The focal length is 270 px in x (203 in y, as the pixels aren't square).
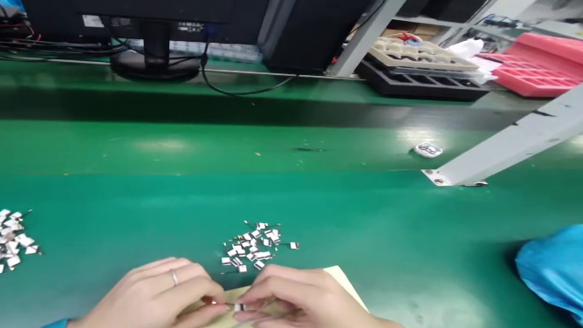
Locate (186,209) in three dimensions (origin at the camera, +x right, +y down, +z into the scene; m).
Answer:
(-0.126, 0.072, 0.311)

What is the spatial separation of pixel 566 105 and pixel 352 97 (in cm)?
36.4

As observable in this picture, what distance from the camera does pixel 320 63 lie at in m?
0.696

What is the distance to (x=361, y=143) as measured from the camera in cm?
53.6

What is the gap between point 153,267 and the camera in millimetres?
207

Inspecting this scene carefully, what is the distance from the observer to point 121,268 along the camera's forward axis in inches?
9.39

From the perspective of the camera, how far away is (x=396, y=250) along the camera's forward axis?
373 mm

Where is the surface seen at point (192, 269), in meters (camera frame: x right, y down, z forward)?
(-0.079, 0.111, 0.211)

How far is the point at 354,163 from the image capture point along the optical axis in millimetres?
489

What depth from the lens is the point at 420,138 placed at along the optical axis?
0.609 meters

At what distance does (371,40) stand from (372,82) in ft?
0.428

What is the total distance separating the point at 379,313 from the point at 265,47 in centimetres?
69.3

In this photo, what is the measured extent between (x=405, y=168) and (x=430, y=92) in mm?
366

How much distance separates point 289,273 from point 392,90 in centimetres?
64.1

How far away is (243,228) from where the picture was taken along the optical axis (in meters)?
0.316

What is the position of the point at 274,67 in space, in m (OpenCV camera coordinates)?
(-0.043, -0.323, 0.668)

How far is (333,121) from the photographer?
0.644m

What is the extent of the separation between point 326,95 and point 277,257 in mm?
520
